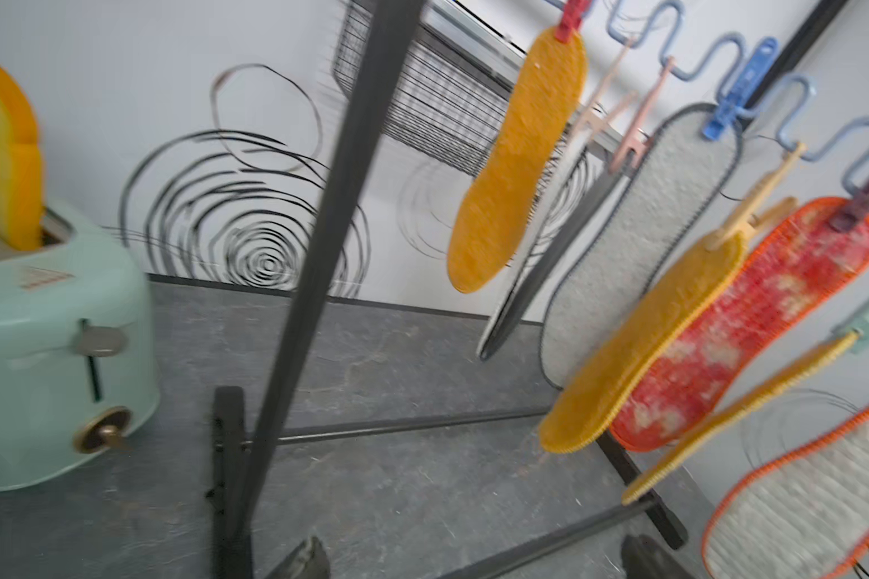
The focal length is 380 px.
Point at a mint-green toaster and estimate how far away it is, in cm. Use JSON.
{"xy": [47, 315], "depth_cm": 22.8}
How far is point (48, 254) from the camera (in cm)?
24.9
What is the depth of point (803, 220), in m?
0.222
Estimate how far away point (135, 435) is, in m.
0.349
